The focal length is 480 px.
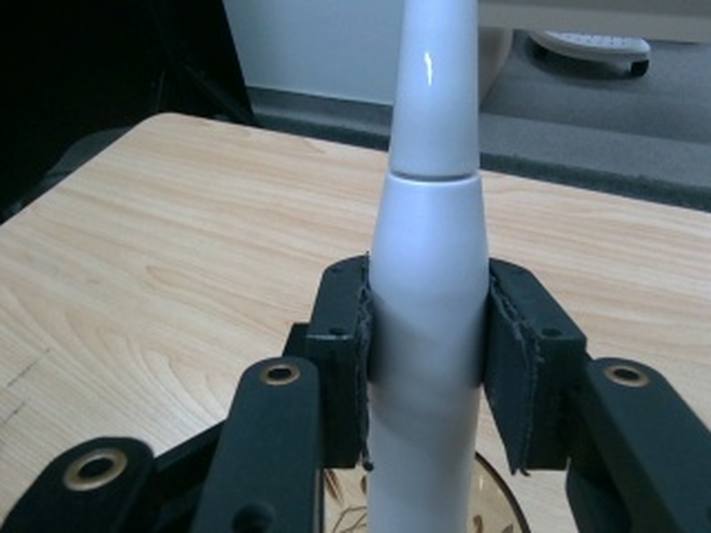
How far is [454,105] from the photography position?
80 millimetres

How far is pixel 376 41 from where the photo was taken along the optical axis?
126.6 centimetres

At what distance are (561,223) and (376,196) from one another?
0.136 m

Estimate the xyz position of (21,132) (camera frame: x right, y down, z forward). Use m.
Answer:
(-0.759, -0.307, 1.135)

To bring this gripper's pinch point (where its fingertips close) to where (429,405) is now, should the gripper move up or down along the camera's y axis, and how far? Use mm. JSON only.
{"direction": "down", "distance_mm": 20}

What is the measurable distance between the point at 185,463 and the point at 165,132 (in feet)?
1.558

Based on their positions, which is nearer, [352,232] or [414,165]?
[414,165]

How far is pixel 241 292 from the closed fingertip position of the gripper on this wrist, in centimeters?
23.4

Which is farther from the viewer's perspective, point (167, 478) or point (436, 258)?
point (436, 258)

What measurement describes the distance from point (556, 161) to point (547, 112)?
23.6 cm

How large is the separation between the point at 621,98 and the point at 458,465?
158.8cm

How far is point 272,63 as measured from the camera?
1449 mm

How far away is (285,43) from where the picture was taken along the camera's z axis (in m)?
1.381

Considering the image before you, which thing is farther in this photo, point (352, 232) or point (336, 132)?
point (336, 132)

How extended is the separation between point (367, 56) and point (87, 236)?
1098 mm

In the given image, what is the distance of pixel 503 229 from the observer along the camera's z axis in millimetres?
334

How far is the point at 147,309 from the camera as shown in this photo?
32.8cm

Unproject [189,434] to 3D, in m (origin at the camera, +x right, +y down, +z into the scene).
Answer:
(-0.089, 0.090, 0.264)

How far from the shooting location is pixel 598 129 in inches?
50.83

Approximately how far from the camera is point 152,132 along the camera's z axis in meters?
0.485

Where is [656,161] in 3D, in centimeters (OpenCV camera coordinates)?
(76.5, -26.8, 117.9)

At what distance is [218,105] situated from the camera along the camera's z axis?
4.215 ft

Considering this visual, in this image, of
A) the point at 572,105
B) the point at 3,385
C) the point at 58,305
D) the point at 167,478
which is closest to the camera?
the point at 167,478

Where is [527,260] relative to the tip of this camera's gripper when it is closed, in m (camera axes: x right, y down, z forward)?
(0.098, -0.010, 0.200)

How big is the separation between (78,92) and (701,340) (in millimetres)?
1357

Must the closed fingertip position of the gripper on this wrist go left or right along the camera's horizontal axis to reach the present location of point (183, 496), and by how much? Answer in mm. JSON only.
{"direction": "left", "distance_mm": 37}

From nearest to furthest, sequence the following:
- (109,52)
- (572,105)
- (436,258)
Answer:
(436,258) < (109,52) < (572,105)
